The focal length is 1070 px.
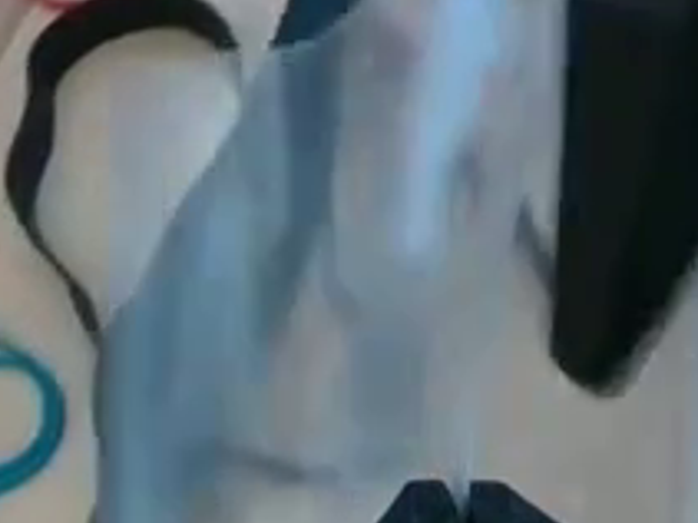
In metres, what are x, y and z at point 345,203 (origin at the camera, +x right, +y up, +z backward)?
(-0.001, 0.013, -0.261)

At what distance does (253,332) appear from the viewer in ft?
0.822

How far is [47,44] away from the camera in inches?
11.21

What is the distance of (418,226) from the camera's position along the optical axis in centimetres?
25.6

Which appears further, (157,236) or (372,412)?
(157,236)

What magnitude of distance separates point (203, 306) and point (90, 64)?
0.264ft

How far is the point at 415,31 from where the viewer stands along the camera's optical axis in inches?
11.00

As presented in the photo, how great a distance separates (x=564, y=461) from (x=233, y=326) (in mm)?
82

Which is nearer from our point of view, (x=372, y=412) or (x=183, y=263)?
(x=372, y=412)

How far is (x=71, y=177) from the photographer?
0.276 meters

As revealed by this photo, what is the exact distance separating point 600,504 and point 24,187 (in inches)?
6.28

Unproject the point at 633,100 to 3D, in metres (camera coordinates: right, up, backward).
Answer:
(0.026, 0.014, -0.099)

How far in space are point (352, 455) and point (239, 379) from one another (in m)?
0.032

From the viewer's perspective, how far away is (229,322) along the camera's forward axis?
0.253m

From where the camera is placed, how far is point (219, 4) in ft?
0.968

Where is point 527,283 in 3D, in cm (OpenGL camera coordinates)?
(4.1, -0.5, -24.9)

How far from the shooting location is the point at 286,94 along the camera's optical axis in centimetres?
27.7

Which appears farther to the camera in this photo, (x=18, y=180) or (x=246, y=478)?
(x=18, y=180)

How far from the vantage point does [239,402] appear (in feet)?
0.799

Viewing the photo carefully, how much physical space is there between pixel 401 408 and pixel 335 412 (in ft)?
0.049

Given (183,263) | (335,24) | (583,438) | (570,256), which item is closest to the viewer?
(570,256)

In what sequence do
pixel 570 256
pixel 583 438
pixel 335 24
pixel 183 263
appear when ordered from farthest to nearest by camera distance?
pixel 335 24 → pixel 183 263 → pixel 583 438 → pixel 570 256

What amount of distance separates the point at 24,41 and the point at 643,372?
0.185 meters
